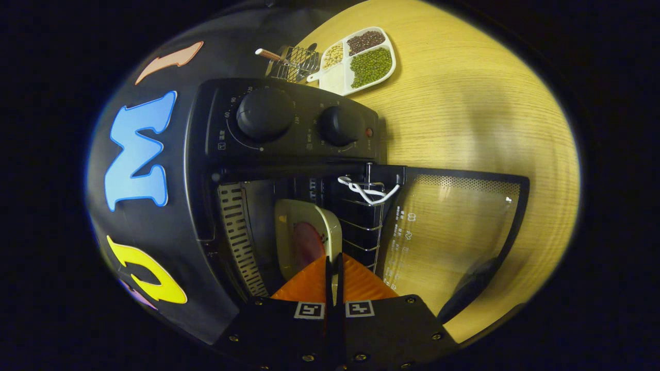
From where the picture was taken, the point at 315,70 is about 23.8 cm away.
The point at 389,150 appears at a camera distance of 18.3 cm.
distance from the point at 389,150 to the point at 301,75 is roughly 26.0 cm
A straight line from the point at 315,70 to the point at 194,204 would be 32.1 cm long.
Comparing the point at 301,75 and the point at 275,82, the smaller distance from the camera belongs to the point at 275,82.
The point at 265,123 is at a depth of 8.1 cm.
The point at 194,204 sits 7.0 cm from the camera.
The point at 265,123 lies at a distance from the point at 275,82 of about 4.6 cm.
